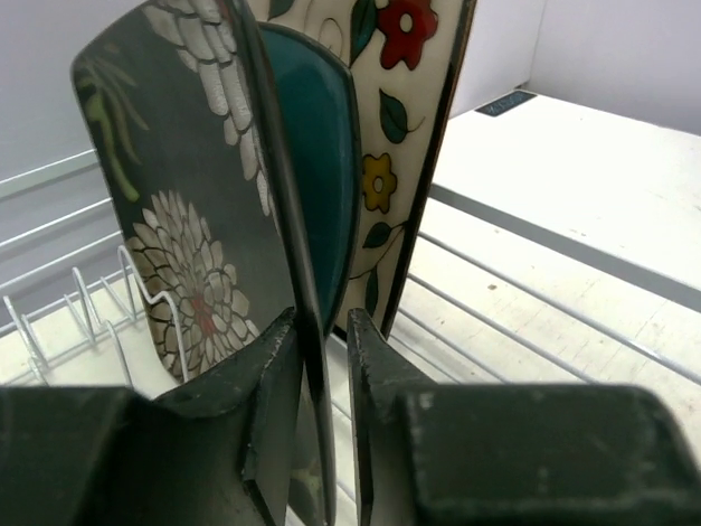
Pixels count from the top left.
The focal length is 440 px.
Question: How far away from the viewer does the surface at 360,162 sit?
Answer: 20.1 centimetres.

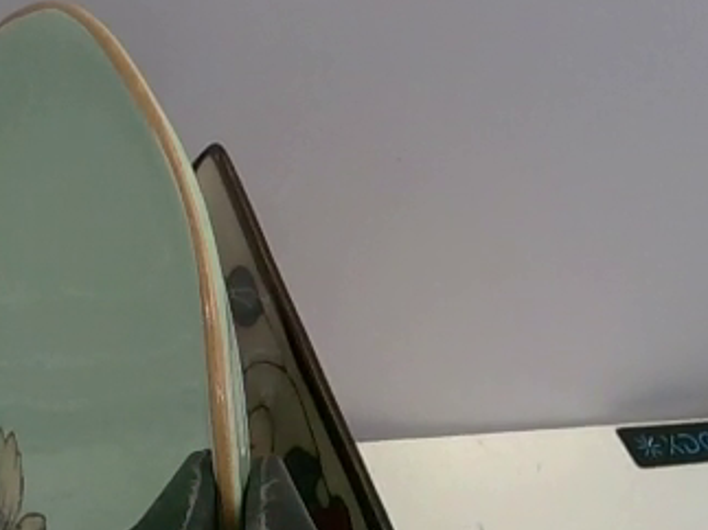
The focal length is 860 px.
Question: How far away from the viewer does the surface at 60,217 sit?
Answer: 20.4 centimetres.

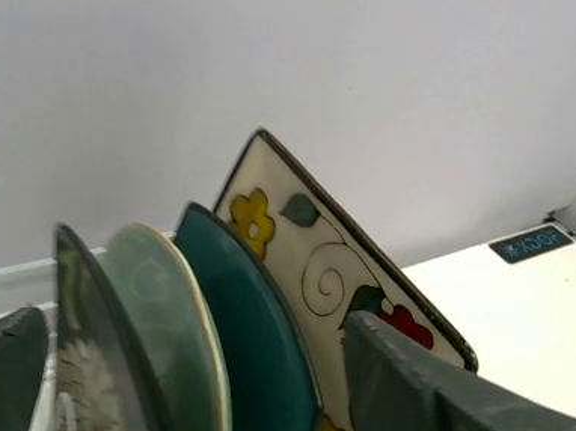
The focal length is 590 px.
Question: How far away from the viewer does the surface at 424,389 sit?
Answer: 9.3 centimetres.

